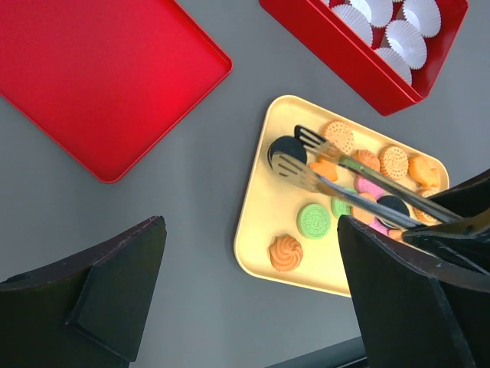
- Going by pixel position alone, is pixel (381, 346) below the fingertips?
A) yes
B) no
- A
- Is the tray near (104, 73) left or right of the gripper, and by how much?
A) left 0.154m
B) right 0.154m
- A
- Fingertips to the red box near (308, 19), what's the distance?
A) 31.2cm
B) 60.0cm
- A
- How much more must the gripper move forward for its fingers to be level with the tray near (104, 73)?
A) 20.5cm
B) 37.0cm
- A
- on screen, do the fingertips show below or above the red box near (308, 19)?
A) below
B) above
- A
